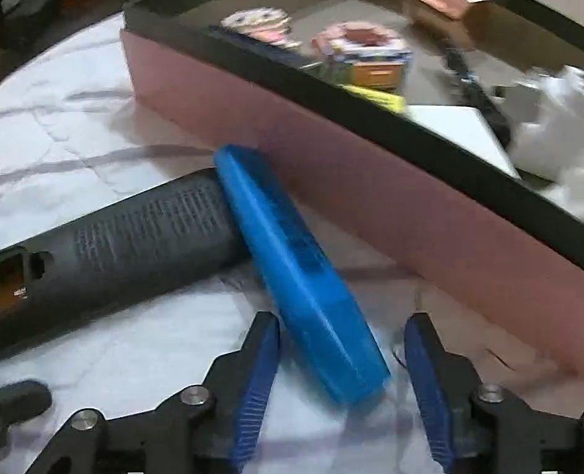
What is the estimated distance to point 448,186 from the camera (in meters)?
0.102

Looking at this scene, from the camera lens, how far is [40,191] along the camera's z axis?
15.4cm

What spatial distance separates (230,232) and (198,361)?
0.147 feet

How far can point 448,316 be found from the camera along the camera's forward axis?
0.414 ft

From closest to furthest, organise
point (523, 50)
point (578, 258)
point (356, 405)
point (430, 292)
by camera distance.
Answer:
point (578, 258), point (356, 405), point (430, 292), point (523, 50)

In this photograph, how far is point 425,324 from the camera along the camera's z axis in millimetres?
105

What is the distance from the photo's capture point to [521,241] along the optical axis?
0.095 metres

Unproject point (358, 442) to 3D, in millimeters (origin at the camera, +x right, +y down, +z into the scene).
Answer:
(18, 62, 102)

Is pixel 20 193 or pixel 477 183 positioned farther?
pixel 20 193

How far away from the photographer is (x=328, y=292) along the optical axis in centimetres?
11.1

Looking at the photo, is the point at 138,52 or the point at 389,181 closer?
the point at 389,181

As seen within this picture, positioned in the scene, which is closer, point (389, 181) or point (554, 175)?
point (389, 181)

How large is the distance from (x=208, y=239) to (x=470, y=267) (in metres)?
0.089

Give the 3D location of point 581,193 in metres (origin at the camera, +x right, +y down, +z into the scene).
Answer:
(0.103, -0.015, 0.108)

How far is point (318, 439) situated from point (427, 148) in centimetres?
9.1

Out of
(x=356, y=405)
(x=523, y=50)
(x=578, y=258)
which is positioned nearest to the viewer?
(x=578, y=258)

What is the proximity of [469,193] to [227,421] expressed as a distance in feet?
0.281

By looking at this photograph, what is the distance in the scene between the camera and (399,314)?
0.127 m

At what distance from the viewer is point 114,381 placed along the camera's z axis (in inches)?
4.32

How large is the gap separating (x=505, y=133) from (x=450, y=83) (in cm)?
7.0

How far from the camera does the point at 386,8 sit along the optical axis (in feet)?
0.876

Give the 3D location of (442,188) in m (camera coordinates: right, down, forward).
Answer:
(0.043, -0.014, 0.103)

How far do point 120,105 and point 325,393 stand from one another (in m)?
0.179
